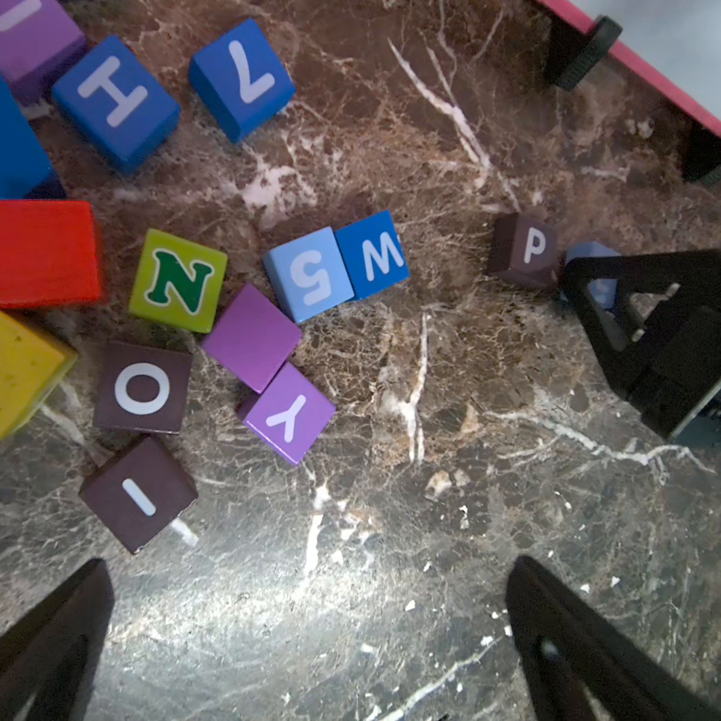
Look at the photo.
Question: From the camera, which is not to the left of the other, the blue block at (239, 79) or the red block at (42, 236)?
Options: the blue block | the red block
Answer: the blue block

Question: To place a cup beside the red block at (42, 236) on the side away from the blue block at (239, 79), should it go right or left of the red block at (42, 236) in the image?
Options: left | right
Answer: left

Question: If a level laser beam moves downward across the image from its top, which of the blue block at (239, 79) or the red block at (42, 236) does it cross first?
Options: the red block | the blue block
Answer: the blue block

Question: Ranked by vertical place in the image, with rank 1 nearest the top edge, which of the blue block at (239, 79) or the red block at (42, 236) has the higher-numbered rank?
Options: the blue block | the red block
Answer: the red block

